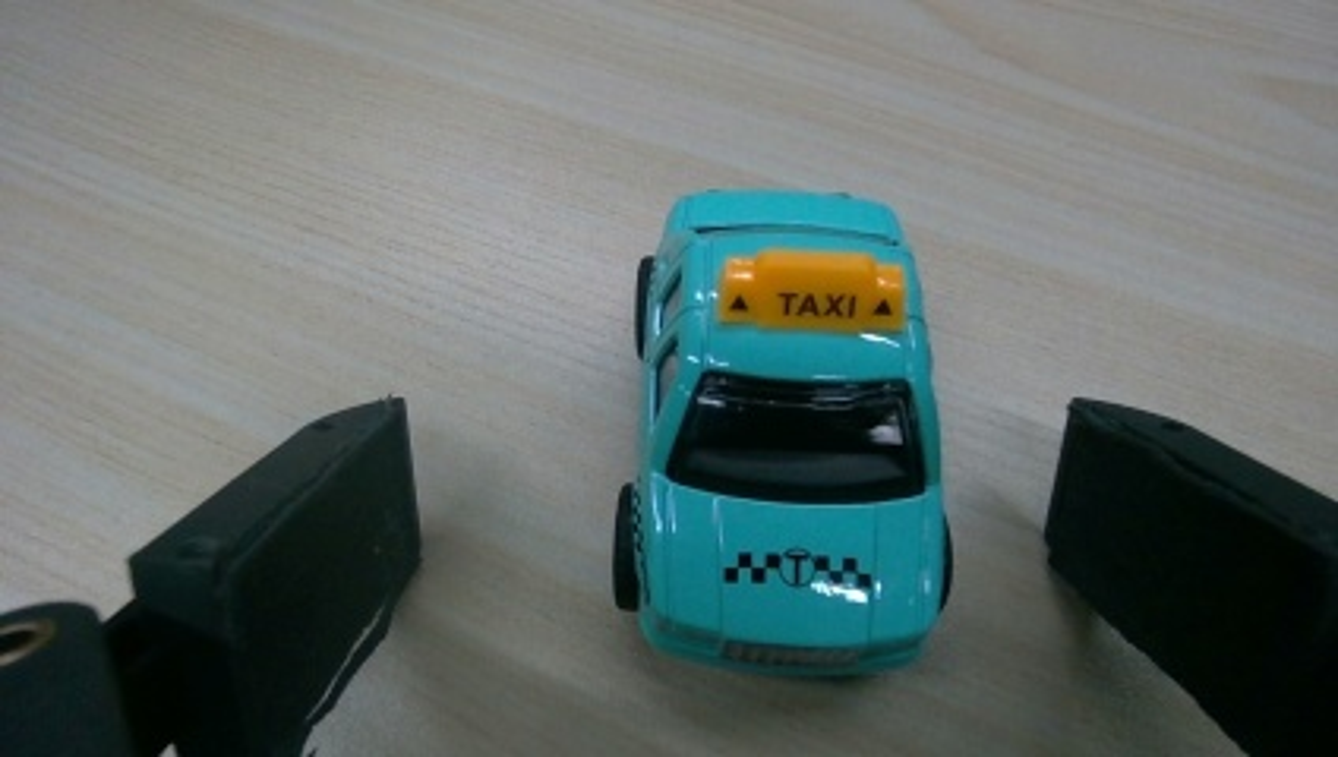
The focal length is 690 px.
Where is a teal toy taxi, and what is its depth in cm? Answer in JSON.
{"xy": [784, 544], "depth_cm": 7.5}
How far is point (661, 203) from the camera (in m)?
0.129
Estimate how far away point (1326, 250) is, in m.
0.122
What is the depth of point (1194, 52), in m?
0.147
